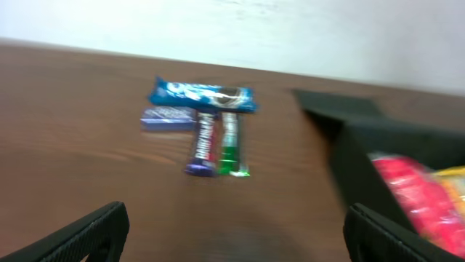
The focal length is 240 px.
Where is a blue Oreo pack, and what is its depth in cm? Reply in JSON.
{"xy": [194, 95], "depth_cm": 40.6}
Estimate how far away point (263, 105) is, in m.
0.480
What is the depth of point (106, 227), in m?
0.081
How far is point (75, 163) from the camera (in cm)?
30.4
